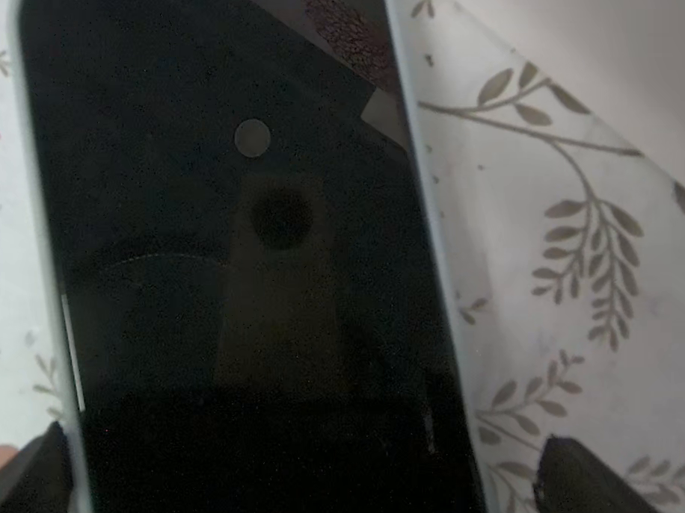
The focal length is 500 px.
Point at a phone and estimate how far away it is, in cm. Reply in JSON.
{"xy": [280, 509], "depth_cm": 9.4}
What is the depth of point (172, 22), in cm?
9.9
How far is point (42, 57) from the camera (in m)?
0.097
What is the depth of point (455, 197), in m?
0.109
